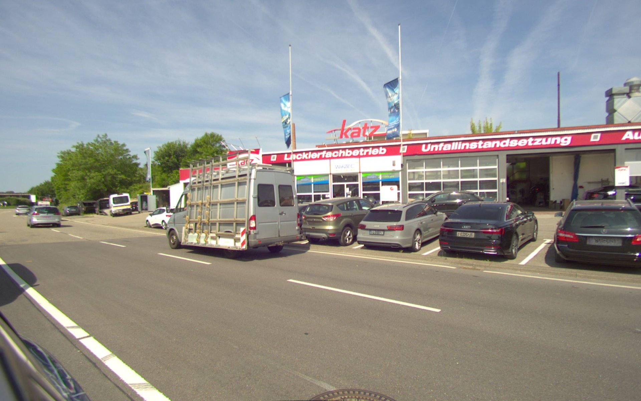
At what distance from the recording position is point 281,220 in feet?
27.5

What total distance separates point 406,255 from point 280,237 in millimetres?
3651

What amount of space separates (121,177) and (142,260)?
52173mm

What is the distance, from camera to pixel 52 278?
7.16 metres

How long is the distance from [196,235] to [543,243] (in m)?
11.0

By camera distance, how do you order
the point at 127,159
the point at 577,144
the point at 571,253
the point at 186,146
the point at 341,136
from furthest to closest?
the point at 127,159, the point at 186,146, the point at 341,136, the point at 577,144, the point at 571,253

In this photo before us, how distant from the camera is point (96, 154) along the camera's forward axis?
54.4 metres

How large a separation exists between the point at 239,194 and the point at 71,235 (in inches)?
609

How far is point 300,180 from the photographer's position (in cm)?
898

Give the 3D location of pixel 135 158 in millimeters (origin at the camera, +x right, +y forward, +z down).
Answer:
(-31154, 57530, -6797)

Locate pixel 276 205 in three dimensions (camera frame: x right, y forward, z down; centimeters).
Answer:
(-97, 826, 15)

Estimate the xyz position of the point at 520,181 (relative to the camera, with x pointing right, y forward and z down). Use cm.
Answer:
(2090, 3390, -172)

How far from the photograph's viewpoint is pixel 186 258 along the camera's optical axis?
988cm

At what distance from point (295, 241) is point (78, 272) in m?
5.08

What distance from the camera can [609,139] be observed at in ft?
58.9

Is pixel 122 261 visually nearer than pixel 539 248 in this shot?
Yes

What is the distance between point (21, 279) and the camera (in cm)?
707

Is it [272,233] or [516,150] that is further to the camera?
[516,150]

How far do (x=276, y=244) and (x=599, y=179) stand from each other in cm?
2550

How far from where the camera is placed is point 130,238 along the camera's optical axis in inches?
670

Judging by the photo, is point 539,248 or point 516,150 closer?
point 539,248

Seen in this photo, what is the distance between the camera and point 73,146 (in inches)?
2158

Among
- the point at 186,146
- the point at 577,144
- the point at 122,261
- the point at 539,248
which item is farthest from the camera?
the point at 186,146
